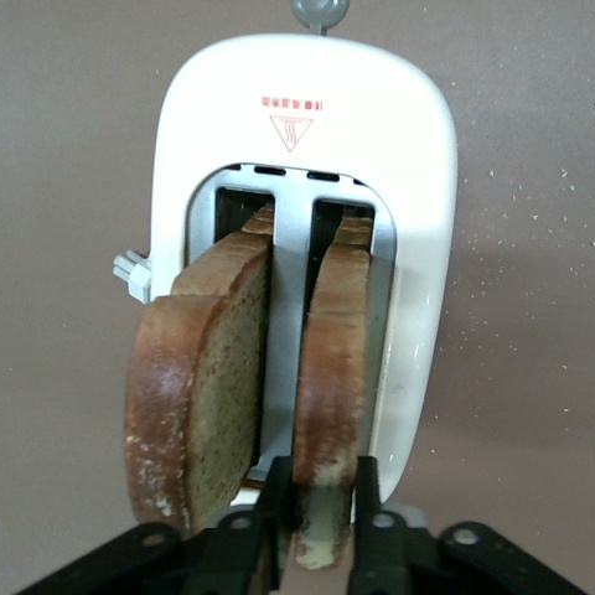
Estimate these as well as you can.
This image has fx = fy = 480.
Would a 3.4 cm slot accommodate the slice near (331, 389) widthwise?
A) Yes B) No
A
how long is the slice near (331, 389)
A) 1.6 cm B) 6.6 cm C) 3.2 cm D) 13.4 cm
D
